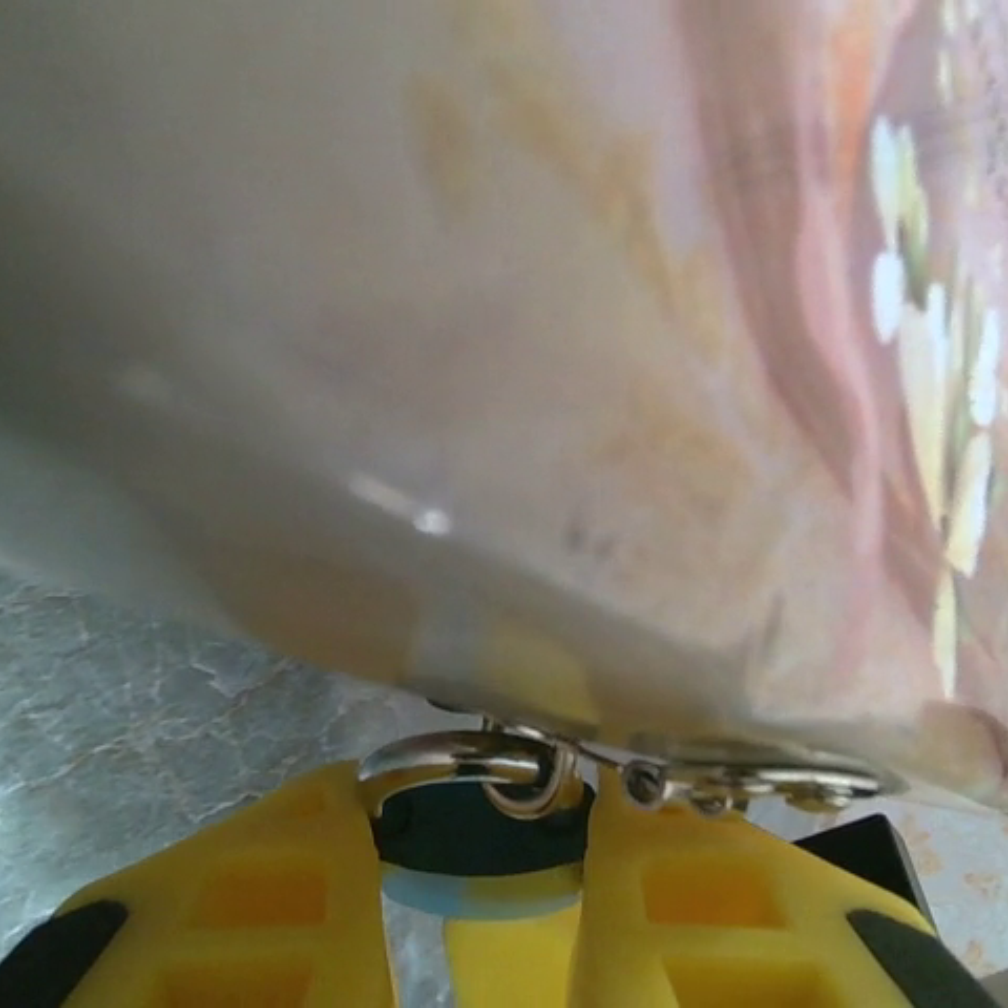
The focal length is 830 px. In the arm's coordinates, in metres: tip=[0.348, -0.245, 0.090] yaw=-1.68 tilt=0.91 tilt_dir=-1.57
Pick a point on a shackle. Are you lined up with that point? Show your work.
Shackle: pixel (479, 763)
Where the gripper would land if it went straight down: (135, 621)
Error right in the picture ≈ -0.005 m (measured parallel to the ground, though from here the point appears right of the landing spot)
Error up in the picture ≈ 0.012 m (measured parallel to the ground, though from here the point appears below the landing spot)
Picture right, in the arm's axes = (cos(yaw), sin(yaw)) = (cos(-1.68), sin(-1.68)) = (-0.109, -0.994)
Picture up, in the arm's axes = (-sin(yaw), cos(yaw)) = (0.994, -0.109)
Move = error right × picture right + error up × picture up = -0.005 × (-0.109, -0.994) + 0.012 × (0.994, -0.109) = (0.012, 0.004) m
Target = tip + move = (0.348, -0.245) + (0.012, 0.004) = (0.360, -0.241) m
Distance to move = √(0.012² + 0.004²) = 0.013 m
Lined up (within 0.02 m)? 0.013 < 0.02, so yes
